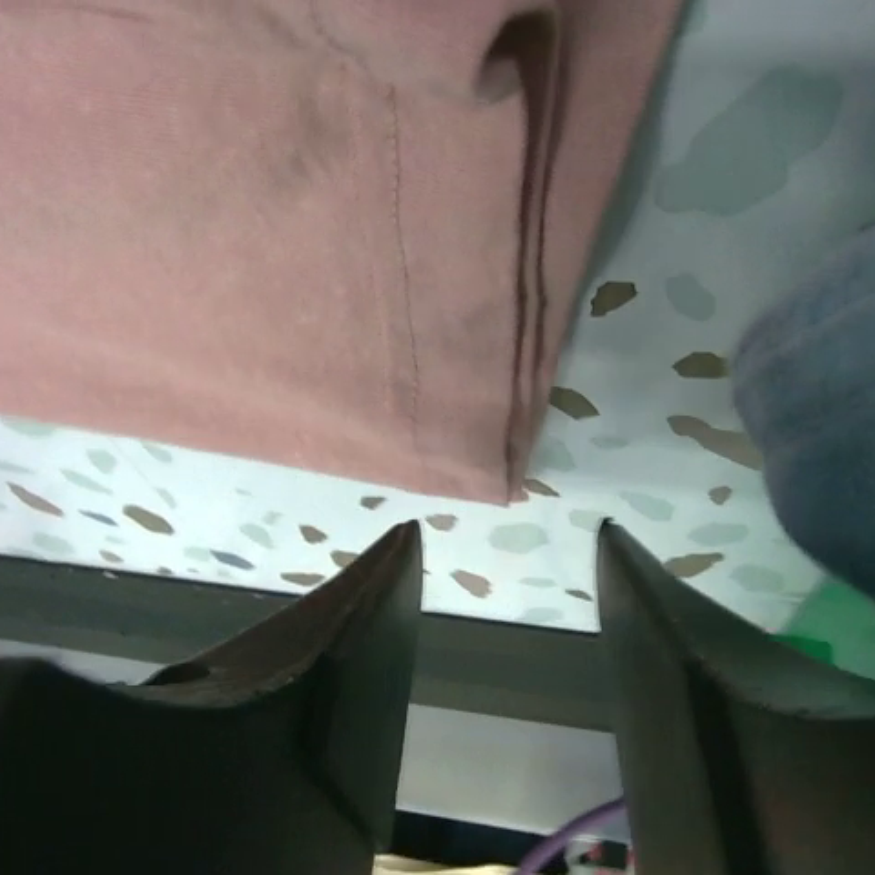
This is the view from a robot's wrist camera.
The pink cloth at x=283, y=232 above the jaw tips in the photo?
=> Yes.
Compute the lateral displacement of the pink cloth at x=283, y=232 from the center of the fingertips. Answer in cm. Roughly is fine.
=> Left 4 centimetres.
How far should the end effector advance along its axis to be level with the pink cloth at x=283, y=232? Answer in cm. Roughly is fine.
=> 3 centimetres.
